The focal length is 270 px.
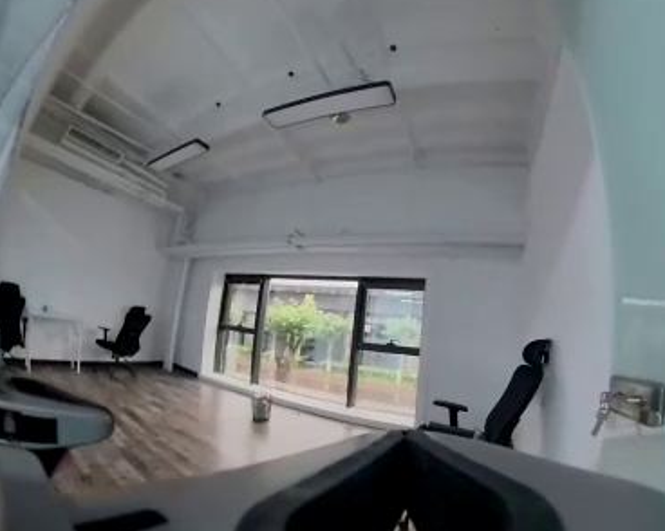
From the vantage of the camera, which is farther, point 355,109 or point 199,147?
point 199,147

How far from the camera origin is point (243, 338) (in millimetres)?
4464

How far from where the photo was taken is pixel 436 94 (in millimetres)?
2313

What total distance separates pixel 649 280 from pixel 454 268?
256.1 cm

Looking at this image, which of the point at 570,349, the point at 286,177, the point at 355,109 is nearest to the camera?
the point at 570,349

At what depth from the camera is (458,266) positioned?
2.72 meters

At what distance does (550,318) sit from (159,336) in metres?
5.89

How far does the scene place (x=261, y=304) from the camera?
4.35 metres

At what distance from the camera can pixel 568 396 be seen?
81.8 centimetres

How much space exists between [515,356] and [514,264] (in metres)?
0.96

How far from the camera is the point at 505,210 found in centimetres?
246.8

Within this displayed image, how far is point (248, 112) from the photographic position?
10.344ft

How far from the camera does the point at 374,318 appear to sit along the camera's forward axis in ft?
11.16

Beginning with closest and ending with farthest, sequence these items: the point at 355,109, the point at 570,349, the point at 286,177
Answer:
the point at 570,349 → the point at 355,109 → the point at 286,177

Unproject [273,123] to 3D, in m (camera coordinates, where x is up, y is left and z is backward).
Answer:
(1.300, 0.576, -2.469)

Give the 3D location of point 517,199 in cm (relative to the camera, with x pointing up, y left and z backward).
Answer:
(75.6, -189.9, -242.3)

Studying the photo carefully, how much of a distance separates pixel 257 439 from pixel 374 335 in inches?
71.68

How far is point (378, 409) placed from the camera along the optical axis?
3.10m

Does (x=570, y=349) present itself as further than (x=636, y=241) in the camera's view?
Yes

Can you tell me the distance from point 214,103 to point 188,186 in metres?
2.38

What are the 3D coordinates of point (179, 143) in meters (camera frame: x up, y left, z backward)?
(1.829, 2.341, -3.935)

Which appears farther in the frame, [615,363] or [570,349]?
[570,349]

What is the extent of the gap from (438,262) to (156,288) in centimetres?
493.4
